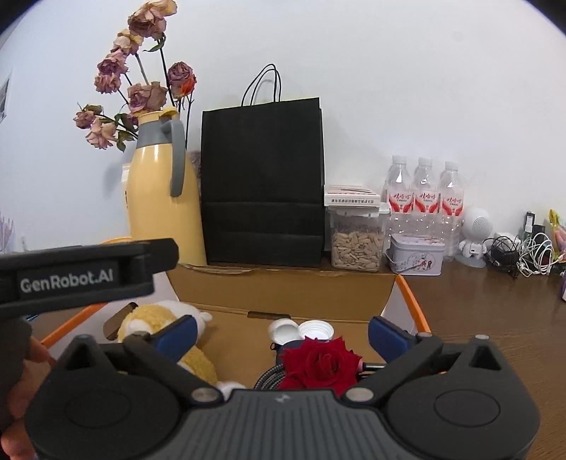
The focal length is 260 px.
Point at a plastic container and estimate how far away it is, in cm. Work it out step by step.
Location: (356, 229)
Edges: (331, 240), (384, 236)
Size in the image = √((384 − 331)² + (240 − 236)²) = 53 px
Real size ≈ 9.9 cm
Distance from the camera = focal length × real size ÷ size in the image = 260 × 9.9 ÷ 53 = 48.6 cm
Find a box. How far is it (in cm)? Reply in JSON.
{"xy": [244, 299], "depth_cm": 34.7}
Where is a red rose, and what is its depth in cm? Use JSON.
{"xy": [317, 364], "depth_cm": 16.3}
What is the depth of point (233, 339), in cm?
30.1
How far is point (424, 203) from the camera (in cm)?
49.1
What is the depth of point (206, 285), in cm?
35.3
